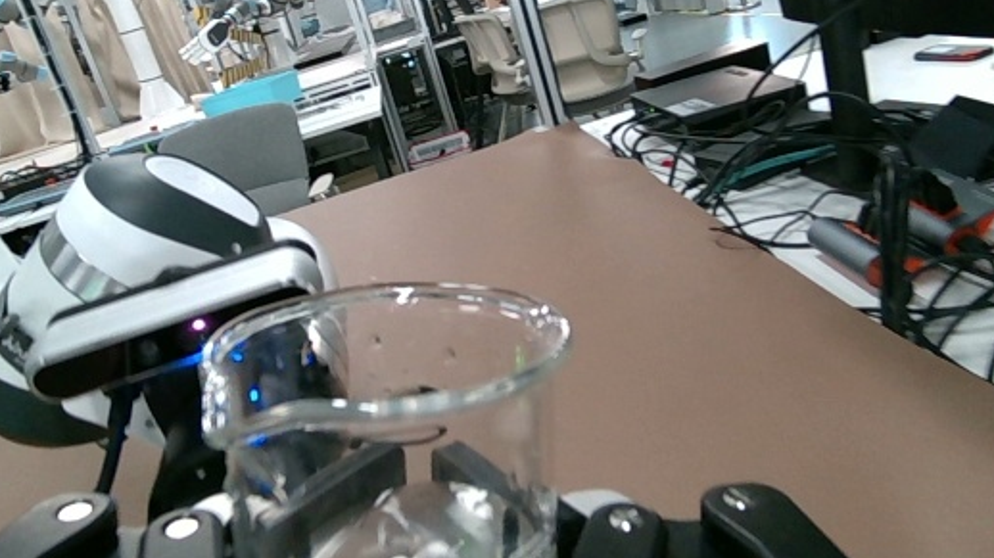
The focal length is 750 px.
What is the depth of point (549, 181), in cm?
107.5
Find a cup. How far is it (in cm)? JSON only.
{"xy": [378, 415], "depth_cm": 9.6}
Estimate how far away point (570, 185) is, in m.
1.027
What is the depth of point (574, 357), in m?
0.607
